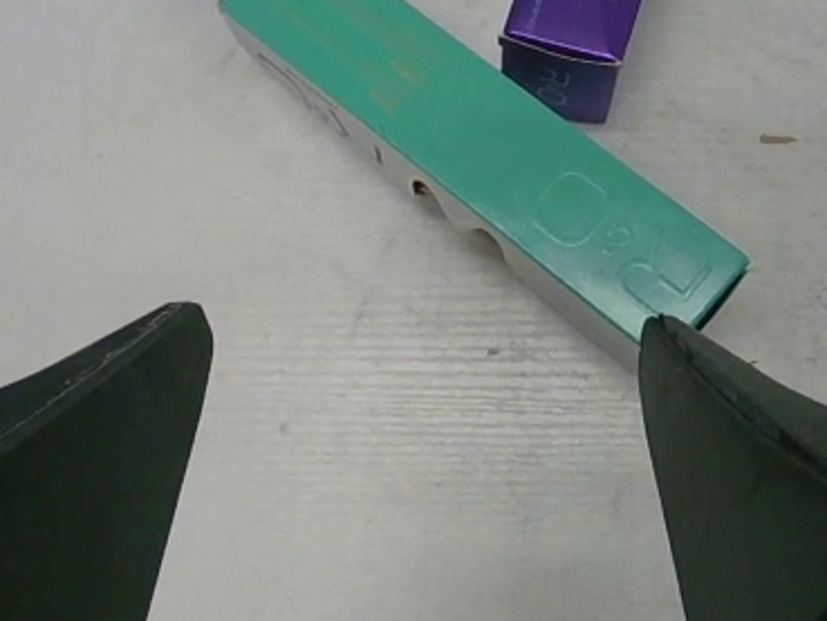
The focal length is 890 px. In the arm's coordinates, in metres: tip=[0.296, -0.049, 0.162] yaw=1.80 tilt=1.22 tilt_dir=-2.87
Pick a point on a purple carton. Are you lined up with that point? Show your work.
Purple carton: at (568, 32)
Going straight down, the gripper lands at: (483, 433)
Offset right in the picture ≈ 0.030 m
Offset up in the picture ≈ 0.115 m
Picture right, in the arm's axes = (cos(yaw), sin(yaw)) = (cos(1.80), sin(1.80)) = (-0.227, 0.974)
Picture up, in the arm's axes = (-sin(yaw), cos(yaw)) = (-0.974, -0.227)
Move = offset right * picture right + offset up * picture up = 0.030 * (-0.227, 0.974) + 0.115 * (-0.974, -0.227) = (-0.119, 0.003) m
Target = tip + move = (0.296, -0.049) + (-0.119, 0.003) = (0.177, -0.046) m
Distance to move = sqrt((-0.119)^2 + 0.003^2) = 0.119 m
Lined up (within 0.02 m)? 0.119 >= 0.02, so no
